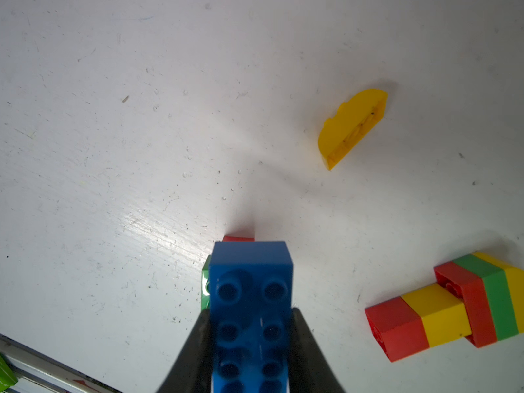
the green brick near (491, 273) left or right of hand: right
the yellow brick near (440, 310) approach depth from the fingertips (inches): 2.9
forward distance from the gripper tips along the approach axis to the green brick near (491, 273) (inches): 3.3
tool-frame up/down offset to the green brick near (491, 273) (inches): down 2.3
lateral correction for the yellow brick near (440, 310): right
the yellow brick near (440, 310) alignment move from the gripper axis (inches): right 6.8; down 3.5
